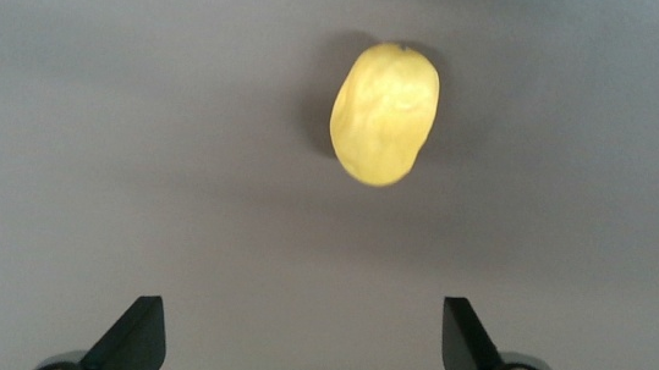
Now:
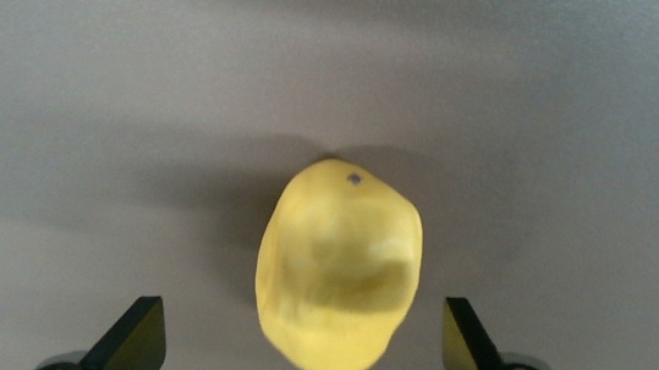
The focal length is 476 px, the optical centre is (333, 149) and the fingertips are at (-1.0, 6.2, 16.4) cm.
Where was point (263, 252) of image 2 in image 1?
[338, 102]
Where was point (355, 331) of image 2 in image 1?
[395, 143]
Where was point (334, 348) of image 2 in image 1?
[381, 156]
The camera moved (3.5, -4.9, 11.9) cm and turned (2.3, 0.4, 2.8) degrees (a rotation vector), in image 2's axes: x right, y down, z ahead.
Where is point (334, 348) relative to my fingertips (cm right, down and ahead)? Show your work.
Same point in image 1: (381, 156)
Lens distortion: small
With the camera's turn undone = (381, 156) rotated by (-2.3, -0.4, -2.8) degrees = (378, 173)
Shift in y = 173 - 348 = -175 px
Pixels from centre = 173 - 149 = 24 px
Depth = (focal length · move down - pixels from centre · move ahead) / shift = (476 · (-4.9) - 24 · 11.9) / (-175) = (-2332.4 - 285.6) / (-175) = -2618 / (-175) = 15.0 cm
Right of the camera = (x - centre x) · depth / focal length = (334 - 333) · 15.0 / 476 = 0.0 cm
Down from the camera = (y - centre y) · depth / focal length = (348 - 149) · 15.0 / 476 = 6.3 cm
Offset = (right, down, depth) - fingertips = (0.0, 6.3, 15.0) - (-1.0, 6.2, 16.4) = (1.0, 0.1, -1.4) cm
Between the fingers? yes
